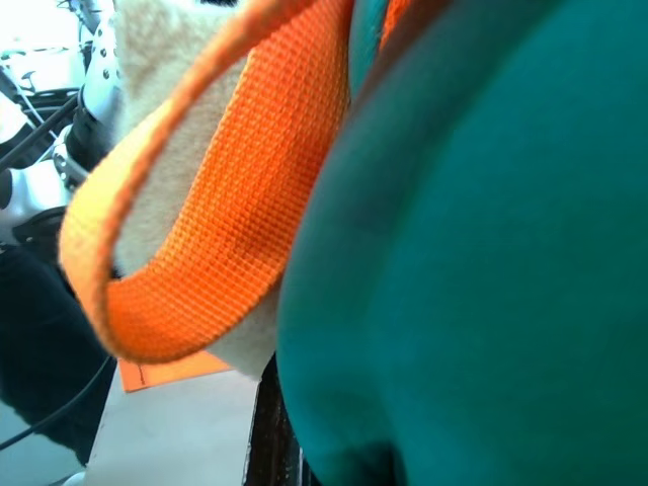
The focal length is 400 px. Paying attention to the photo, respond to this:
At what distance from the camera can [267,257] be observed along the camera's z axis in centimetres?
6.3

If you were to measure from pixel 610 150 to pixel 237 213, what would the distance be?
4.6 cm

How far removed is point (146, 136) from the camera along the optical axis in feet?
0.162

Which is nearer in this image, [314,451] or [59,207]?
[314,451]

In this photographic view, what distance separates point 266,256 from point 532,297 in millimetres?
37

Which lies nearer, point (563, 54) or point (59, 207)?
point (563, 54)

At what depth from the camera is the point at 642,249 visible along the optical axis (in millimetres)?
38

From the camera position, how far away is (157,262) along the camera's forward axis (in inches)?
2.37

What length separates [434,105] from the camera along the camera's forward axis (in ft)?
0.132

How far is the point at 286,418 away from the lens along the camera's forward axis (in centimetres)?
6.5

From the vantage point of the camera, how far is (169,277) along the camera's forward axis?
6.1cm

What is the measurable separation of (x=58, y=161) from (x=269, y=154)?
0.265 metres

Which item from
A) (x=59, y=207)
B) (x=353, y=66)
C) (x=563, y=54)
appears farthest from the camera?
(x=59, y=207)

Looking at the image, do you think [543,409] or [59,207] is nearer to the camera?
[543,409]

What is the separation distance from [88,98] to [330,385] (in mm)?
248

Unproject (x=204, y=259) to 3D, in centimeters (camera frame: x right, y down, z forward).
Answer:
(-1.7, 0.3, 6.1)

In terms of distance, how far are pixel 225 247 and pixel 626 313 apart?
51 millimetres

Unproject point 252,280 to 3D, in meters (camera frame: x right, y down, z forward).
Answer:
(-0.011, 0.006, 0.064)

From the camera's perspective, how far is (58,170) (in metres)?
0.269

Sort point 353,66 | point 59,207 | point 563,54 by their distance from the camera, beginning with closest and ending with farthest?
point 563,54
point 353,66
point 59,207

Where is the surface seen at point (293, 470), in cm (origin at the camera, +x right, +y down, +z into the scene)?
(-0.4, 3.5, 6.1)

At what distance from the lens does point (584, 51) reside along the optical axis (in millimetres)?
35

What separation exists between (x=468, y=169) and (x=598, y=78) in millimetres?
14
